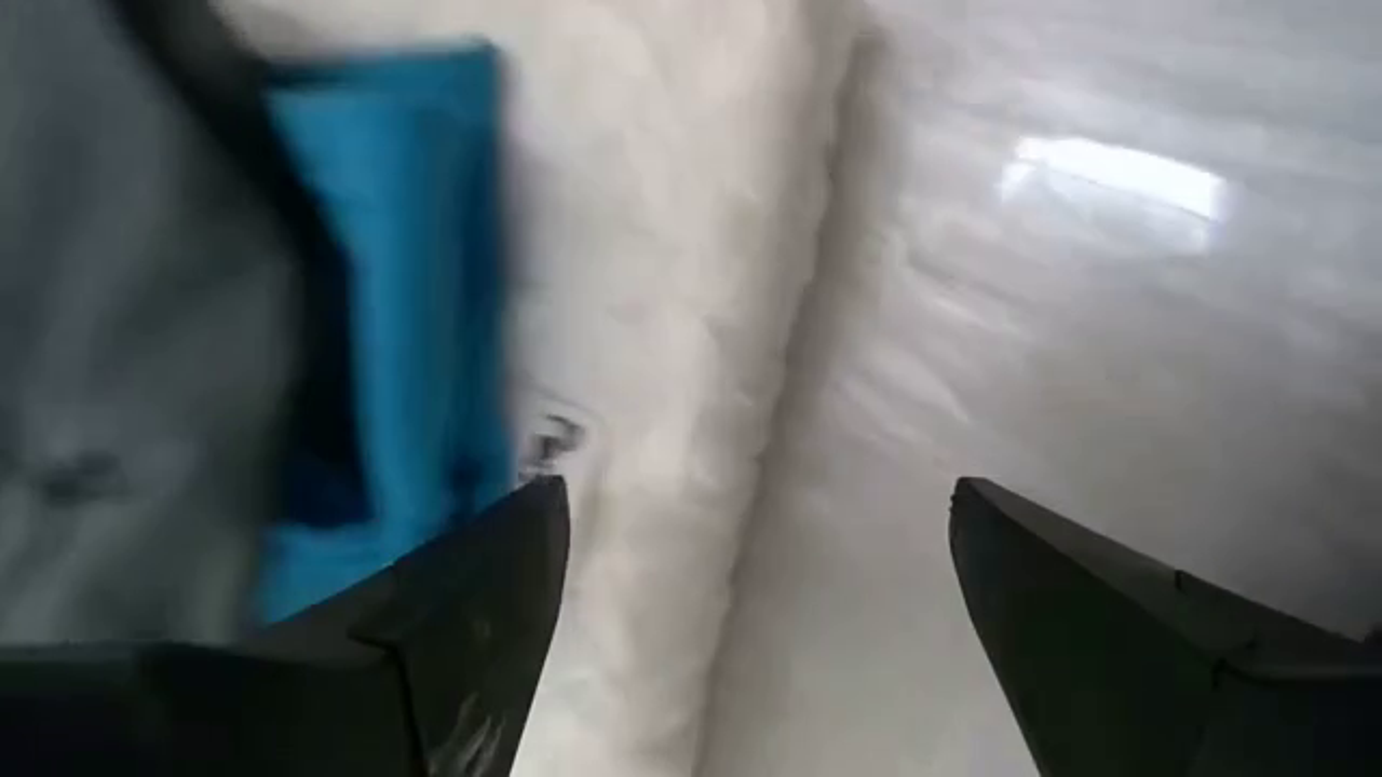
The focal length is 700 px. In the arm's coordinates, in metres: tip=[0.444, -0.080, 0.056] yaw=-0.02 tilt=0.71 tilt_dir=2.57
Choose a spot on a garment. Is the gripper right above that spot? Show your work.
Garment: pixel (385, 117)
Spot straight below the gripper: (868, 480)
Error right in the image: about -0.056 m
Error up in the image: about 0.065 m
Image right, in the arm's axes = (cos(yaw), sin(yaw)) = (cos(-0.02), sin(-0.02)) = (1.000, -0.020)
Image up, in the arm's axes = (-sin(yaw), cos(yaw)) = (0.020, 1.000)
Move = error right * image right + error up * image up = -0.056 * (1.000, -0.020) + 0.065 * (0.020, 1.000) = (-0.055, 0.066) m
Target = tip + move = (0.444, -0.080) + (-0.055, 0.066) = (0.389, -0.014) m
Length of the move = sqrt((-0.055)^2 + 0.066^2) = 0.086 m
Lined up (within 0.02 m)? 0.086 >= 0.02, so no
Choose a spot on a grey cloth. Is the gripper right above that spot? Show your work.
Grey cloth: pixel (152, 298)
Spot straight below the gripper: (868, 480)
Error right in the image: about -0.097 m
Error up in the image: about 0.034 m
Image right, in the arm's axes = (cos(yaw), sin(yaw)) = (cos(-0.02), sin(-0.02)) = (1.000, -0.020)
Image up, in the arm's axes = (-sin(yaw), cos(yaw)) = (0.020, 1.000)
Move = error right * image right + error up * image up = -0.097 * (1.000, -0.020) + 0.034 * (0.020, 1.000) = (-0.096, 0.036) m
Target = tip + move = (0.444, -0.080) + (-0.096, 0.036) = (0.348, -0.044) m
Length of the move = sqrt((-0.096)^2 + 0.036^2) = 0.103 m
Lined up (within 0.02 m)? 0.103 >= 0.02, so no
